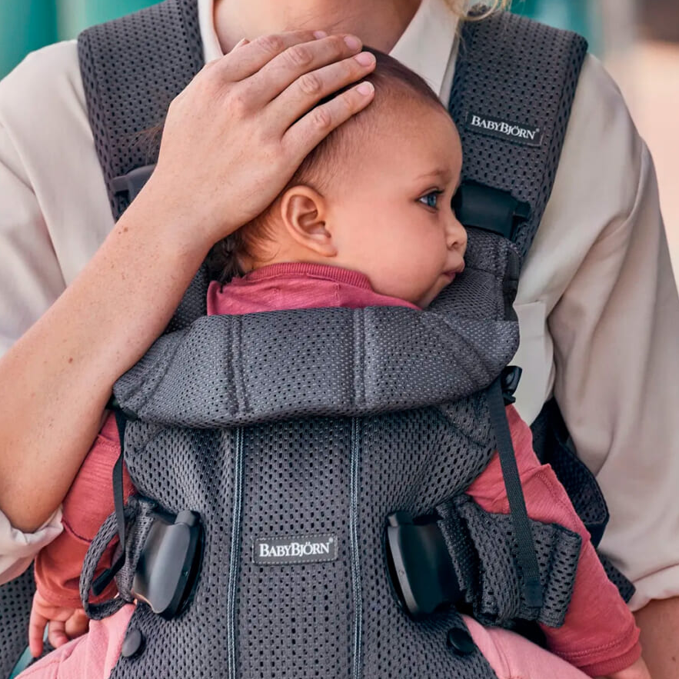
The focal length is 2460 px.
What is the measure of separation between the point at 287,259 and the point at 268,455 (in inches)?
13.7

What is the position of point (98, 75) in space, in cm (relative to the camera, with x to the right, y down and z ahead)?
(-30, -32, 302)

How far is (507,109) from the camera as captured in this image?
3.05 meters

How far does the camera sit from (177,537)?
2.35 meters

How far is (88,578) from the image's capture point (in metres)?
2.59

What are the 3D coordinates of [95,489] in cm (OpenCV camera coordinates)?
(-27, 16, 268)

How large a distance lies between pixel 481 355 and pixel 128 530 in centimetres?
41

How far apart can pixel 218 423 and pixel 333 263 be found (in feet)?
1.12

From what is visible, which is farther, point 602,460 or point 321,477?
point 602,460

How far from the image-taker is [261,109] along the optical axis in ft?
8.79

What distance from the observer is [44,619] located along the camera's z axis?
9.51 ft

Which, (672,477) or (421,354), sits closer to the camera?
(421,354)

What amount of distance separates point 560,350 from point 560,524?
74 cm

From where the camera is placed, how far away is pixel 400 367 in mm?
2383

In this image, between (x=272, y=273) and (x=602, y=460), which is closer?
(x=272, y=273)

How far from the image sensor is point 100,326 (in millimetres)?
2631

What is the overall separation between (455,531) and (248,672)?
0.95ft

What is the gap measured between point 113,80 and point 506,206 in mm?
514

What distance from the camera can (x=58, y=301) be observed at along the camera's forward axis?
269cm

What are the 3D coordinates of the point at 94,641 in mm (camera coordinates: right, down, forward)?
(-255, 314, 2550)

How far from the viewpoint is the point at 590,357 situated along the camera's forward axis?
128 inches
